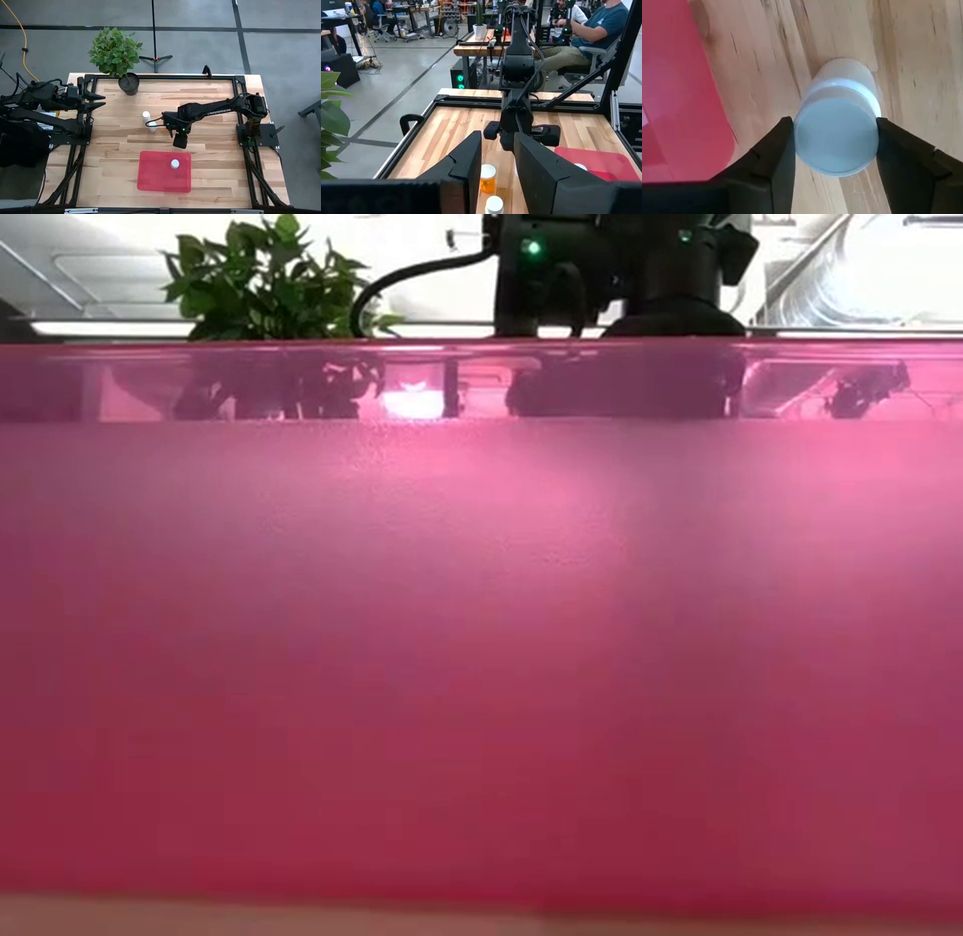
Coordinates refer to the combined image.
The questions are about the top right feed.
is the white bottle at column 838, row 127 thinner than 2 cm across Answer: no
